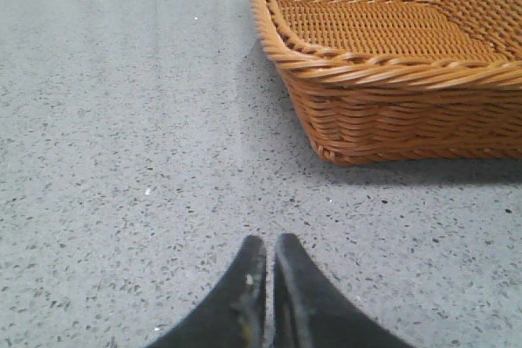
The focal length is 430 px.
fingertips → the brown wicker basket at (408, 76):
103 millimeters
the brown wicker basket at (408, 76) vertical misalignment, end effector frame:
44 millimeters up
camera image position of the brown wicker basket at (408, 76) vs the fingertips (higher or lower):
higher
